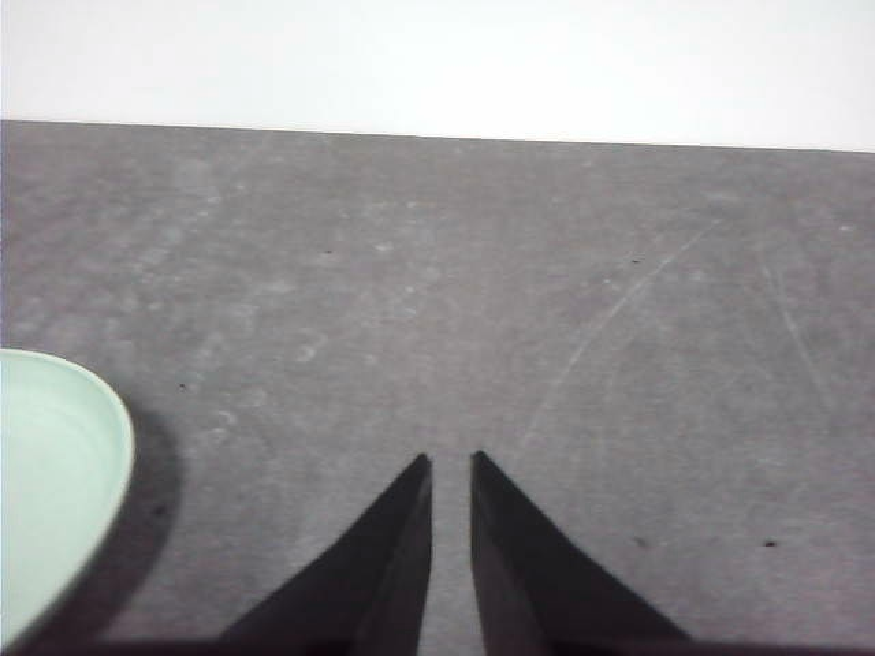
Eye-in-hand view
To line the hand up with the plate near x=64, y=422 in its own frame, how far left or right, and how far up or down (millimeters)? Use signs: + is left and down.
173, 69

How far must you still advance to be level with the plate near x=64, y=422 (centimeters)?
14.1

